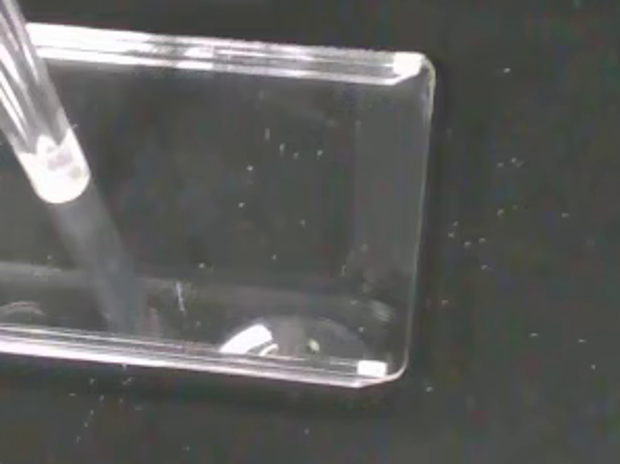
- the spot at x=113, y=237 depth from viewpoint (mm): 345
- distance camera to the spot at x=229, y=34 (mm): 372
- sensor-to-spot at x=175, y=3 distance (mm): 377
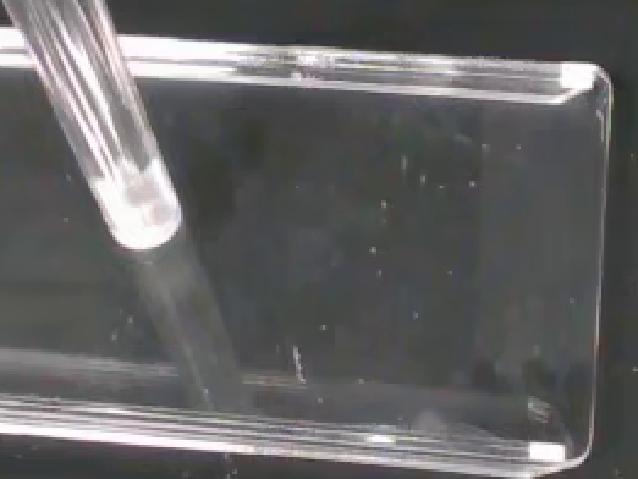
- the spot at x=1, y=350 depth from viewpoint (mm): 321
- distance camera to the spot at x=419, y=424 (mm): 303
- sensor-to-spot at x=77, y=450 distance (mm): 310
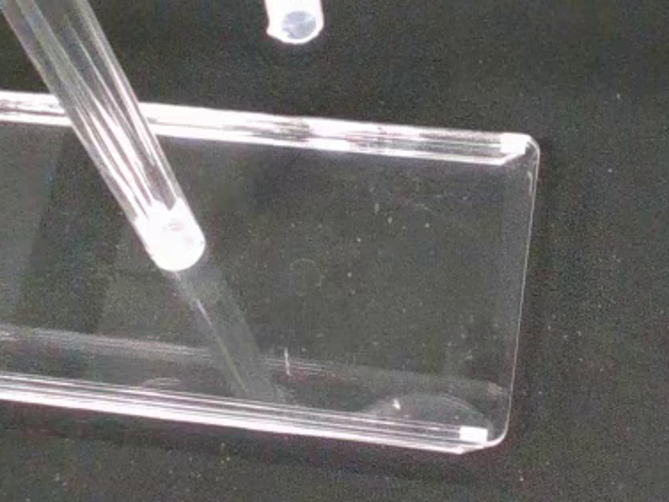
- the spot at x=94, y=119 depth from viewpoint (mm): 252
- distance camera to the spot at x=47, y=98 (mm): 351
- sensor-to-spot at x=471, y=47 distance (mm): 344
